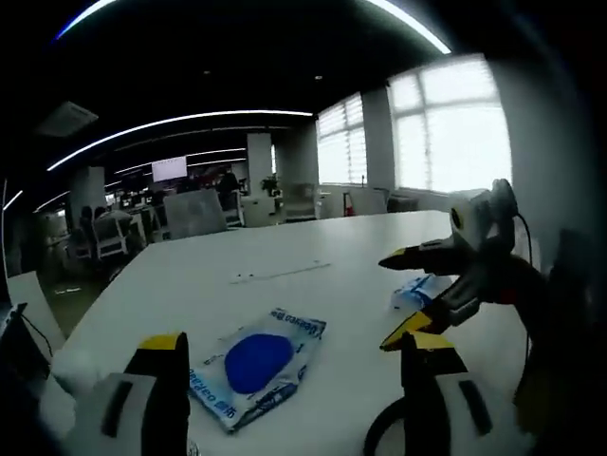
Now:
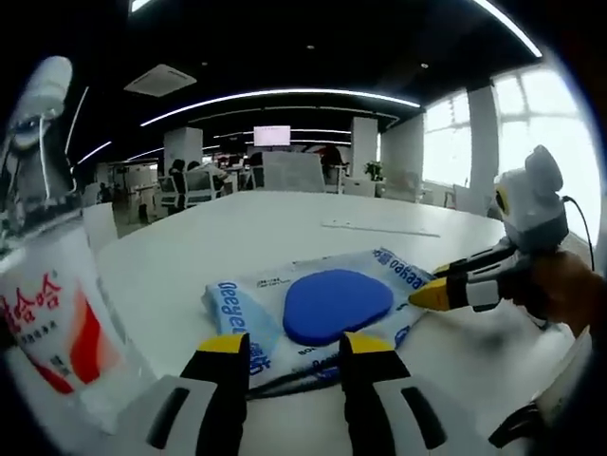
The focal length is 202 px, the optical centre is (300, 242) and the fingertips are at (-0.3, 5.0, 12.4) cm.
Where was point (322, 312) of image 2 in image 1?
[250, 370]
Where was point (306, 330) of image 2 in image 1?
[245, 384]
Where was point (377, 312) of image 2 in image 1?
[283, 361]
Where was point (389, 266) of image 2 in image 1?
[285, 320]
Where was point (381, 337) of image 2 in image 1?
[289, 378]
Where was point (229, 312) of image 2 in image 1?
[199, 388]
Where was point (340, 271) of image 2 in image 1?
[253, 336]
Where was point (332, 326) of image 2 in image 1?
[259, 378]
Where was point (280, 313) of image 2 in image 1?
[226, 378]
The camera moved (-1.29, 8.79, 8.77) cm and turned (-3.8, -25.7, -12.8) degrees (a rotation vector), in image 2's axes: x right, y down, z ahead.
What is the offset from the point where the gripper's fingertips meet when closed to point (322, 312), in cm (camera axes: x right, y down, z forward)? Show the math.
In image 1: (250, 370)
Lens distortion: too large to triangulate
Estimated depth ≈ 15.4 cm
Right of the camera ≈ 1.8 cm
Down from the camera ≈ 5.6 cm
Offset = (right, down, depth) − fingertips = (1.8, 5.6, 15.4) − (-0.3, 5.0, 12.4) = (2.1, 0.6, 3.0) cm
Between the fingers? no
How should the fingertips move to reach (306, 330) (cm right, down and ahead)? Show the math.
In image 1: (245, 384)
Lens distortion: too large to triangulate
Estimated depth ≈ 13.6 cm
Right of the camera ≈ 0.4 cm
Down from the camera ≈ 6.3 cm
Offset = (right, down, depth) − fingertips = (0.4, 6.3, 13.6) − (-0.3, 5.0, 12.4) = (0.7, 1.3, 1.2) cm
Between the fingers? maybe
